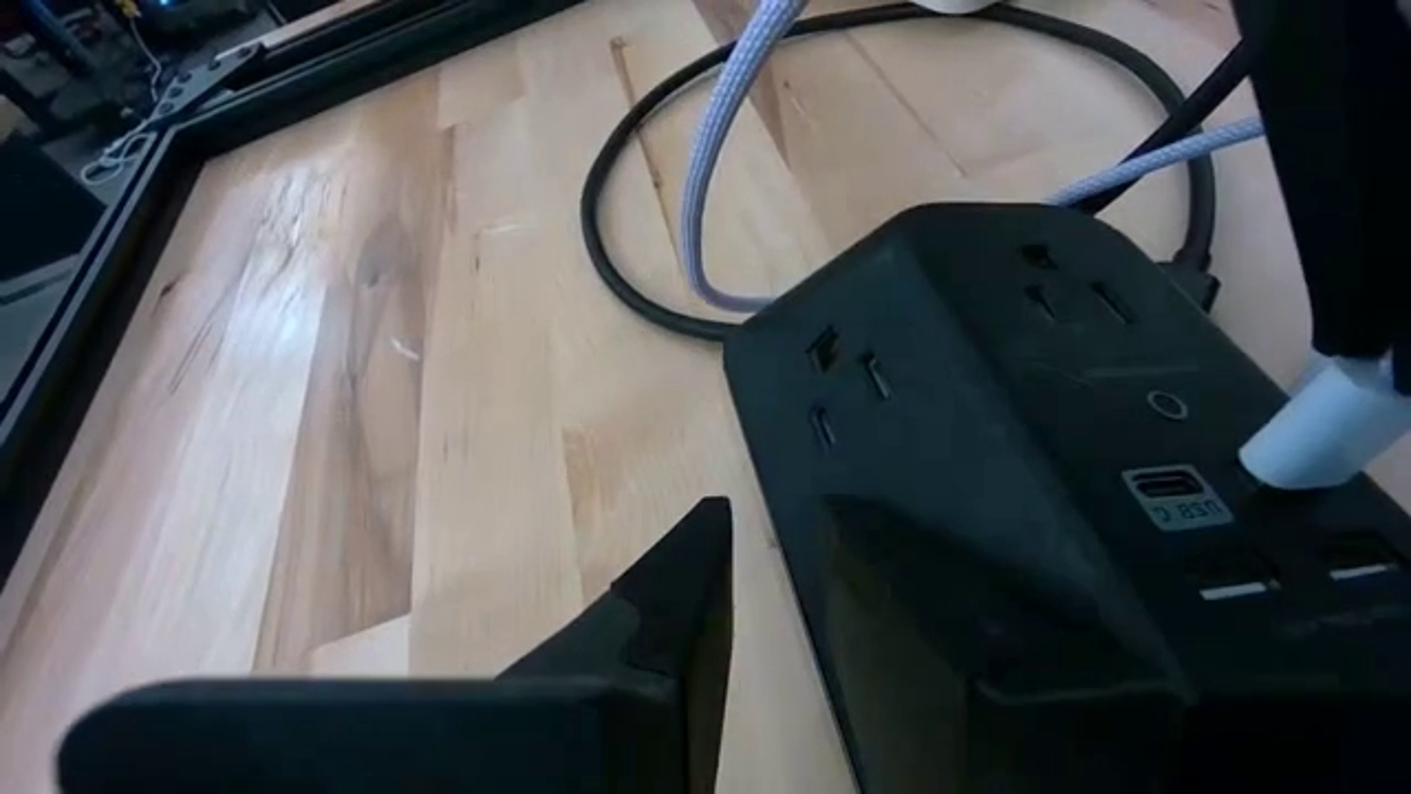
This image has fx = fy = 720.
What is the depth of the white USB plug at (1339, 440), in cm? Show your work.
Physical span: about 1.2 cm
Edges: (1299, 391), (1362, 468)
Span in pixels = sqrt((1362 - 1299)^2 + (468 - 391)^2) = 99 px
Depth = focal length * physical span / span in pixels = 720 * 1.2 / 99 = 8.7 cm
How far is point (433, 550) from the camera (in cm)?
19.2
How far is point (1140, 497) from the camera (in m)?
0.085
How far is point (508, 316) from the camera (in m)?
0.244
